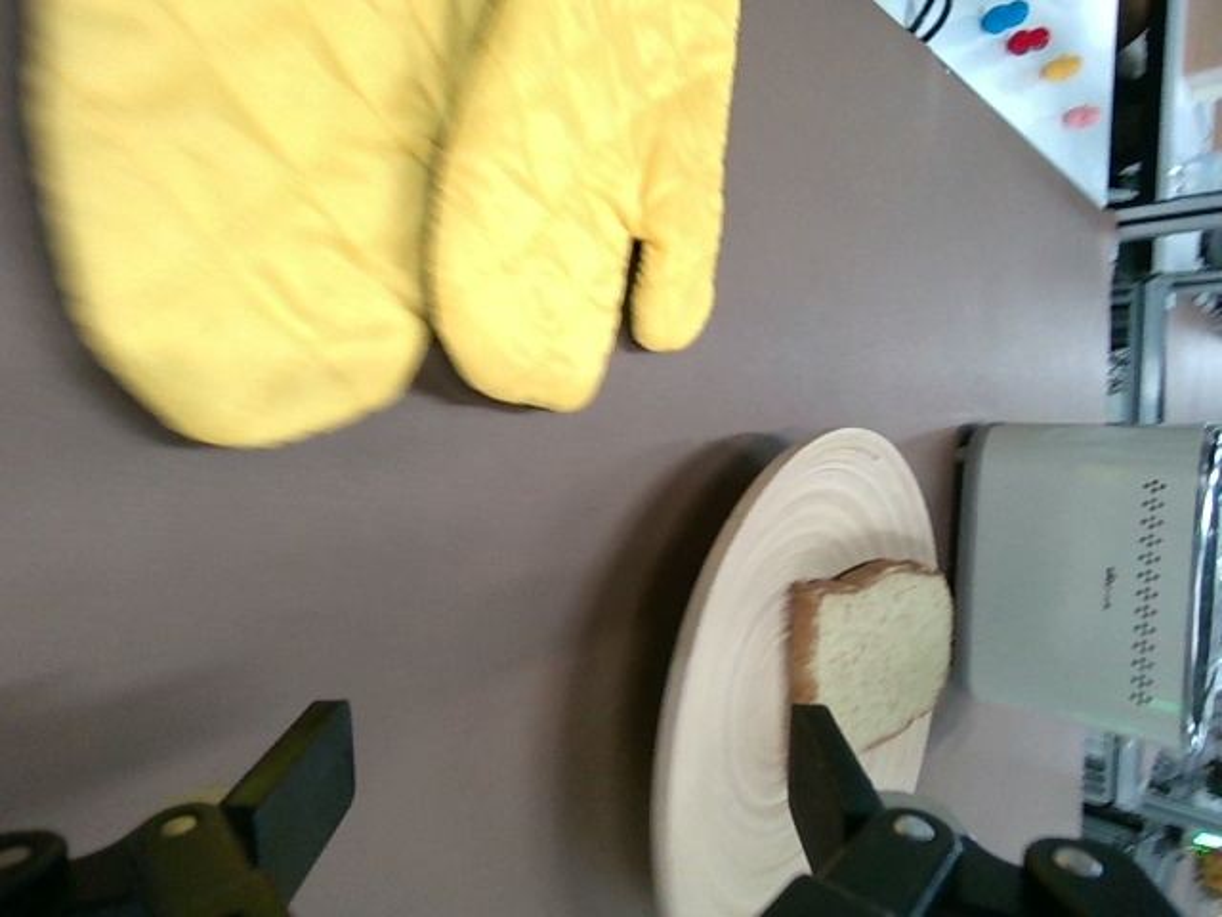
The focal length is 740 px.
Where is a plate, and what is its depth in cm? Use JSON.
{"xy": [837, 505], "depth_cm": 41.8}
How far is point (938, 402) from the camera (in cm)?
61.0
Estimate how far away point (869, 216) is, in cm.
49.6
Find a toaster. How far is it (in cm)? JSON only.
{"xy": [1089, 524], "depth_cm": 57.1}
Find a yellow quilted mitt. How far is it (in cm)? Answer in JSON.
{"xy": [235, 148], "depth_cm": 18.5}
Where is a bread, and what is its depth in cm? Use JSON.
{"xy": [867, 629], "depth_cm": 42.6}
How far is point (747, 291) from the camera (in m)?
0.388
